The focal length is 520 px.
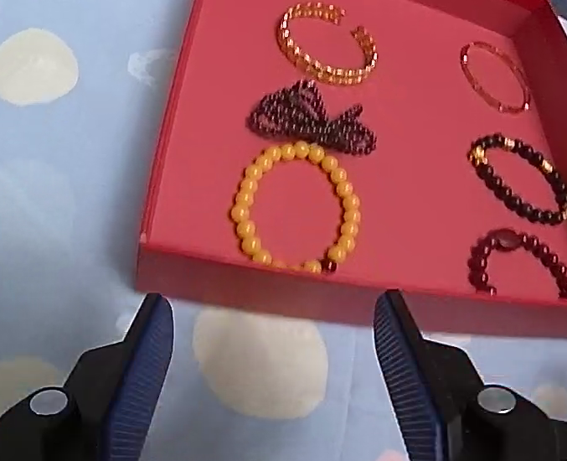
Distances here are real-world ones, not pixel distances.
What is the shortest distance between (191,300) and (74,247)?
5.0cm

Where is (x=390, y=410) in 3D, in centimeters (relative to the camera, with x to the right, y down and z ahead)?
(4.3, 7.3, 19.7)

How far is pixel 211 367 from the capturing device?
0.605ft

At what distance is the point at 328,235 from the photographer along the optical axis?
224 millimetres

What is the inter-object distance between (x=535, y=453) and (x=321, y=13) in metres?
0.275

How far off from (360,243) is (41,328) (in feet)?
0.450

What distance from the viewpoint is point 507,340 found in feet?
0.748

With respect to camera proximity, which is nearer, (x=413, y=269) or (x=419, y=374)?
(x=419, y=374)

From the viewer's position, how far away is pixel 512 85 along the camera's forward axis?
0.324 metres

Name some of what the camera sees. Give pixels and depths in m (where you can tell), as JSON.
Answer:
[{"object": "dark red bead bracelet", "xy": [517, 264]}, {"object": "red tray", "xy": [416, 196], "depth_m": 0.251}, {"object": "orange bead bracelet", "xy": [294, 204]}]

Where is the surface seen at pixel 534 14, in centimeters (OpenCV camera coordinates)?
(18.8, -15.3, 32.4)

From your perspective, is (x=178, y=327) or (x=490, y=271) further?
(x=490, y=271)

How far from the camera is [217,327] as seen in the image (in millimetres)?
192

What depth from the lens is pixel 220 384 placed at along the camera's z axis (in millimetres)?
183

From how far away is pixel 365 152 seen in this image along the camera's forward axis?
9.86 inches

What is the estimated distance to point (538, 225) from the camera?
268 mm

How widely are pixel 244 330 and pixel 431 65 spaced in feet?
0.681

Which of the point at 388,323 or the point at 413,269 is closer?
the point at 388,323
